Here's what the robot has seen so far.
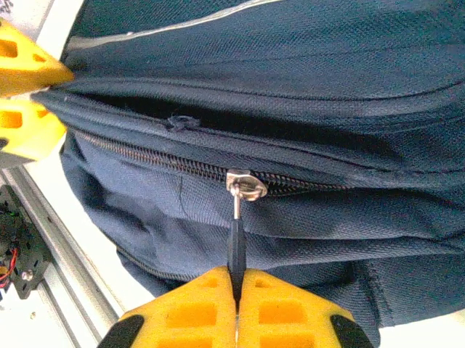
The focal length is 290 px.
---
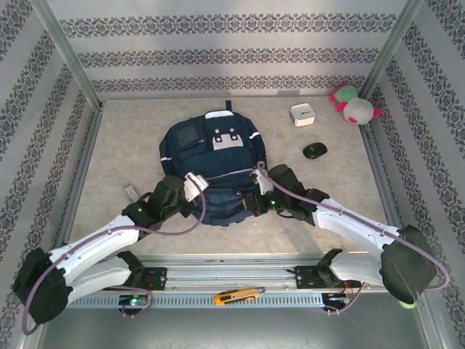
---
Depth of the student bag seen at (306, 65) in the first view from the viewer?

Its depth is about 0.107 m.

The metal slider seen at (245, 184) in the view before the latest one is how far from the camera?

0.094 m.

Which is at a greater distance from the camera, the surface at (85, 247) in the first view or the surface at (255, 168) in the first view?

The surface at (85, 247) in the first view, it's more distant.

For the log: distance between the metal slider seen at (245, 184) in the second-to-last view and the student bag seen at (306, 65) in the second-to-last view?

approx 0.052 m

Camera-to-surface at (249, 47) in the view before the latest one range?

Depth: 0.120 m.

